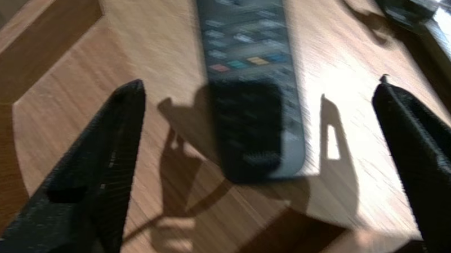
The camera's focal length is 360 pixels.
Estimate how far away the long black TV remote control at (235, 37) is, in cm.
19.3
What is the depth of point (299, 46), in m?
0.210
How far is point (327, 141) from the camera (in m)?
0.202
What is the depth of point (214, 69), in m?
0.196
